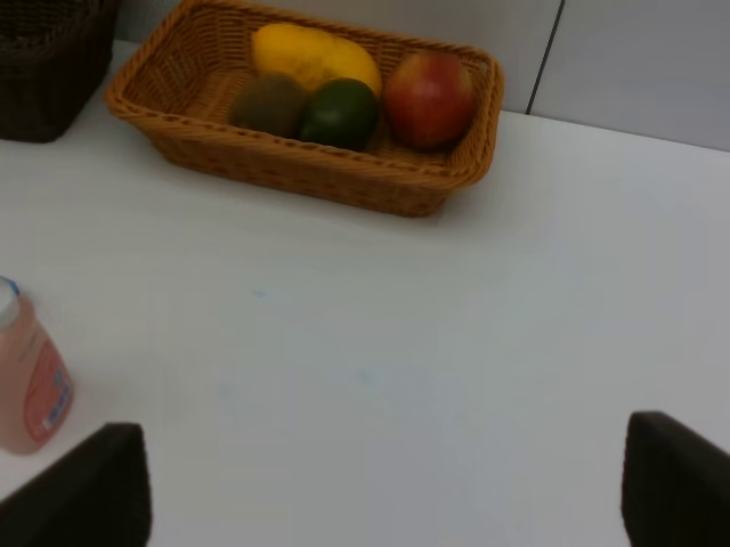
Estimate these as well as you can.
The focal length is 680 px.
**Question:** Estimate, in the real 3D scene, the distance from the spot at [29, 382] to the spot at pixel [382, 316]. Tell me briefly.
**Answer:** That's roughly 9.0 in.

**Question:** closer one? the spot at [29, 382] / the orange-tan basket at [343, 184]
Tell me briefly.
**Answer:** It's the spot at [29, 382].

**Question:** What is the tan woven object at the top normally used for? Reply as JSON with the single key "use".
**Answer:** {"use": "holding or carrying things"}

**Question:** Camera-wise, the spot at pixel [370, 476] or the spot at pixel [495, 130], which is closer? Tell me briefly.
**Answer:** That would be the spot at pixel [370, 476].

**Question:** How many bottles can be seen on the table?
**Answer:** One bottle

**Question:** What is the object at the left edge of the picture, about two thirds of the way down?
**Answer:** A pink bottle

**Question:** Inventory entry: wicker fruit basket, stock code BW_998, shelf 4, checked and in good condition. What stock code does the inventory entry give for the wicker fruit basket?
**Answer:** BW_998

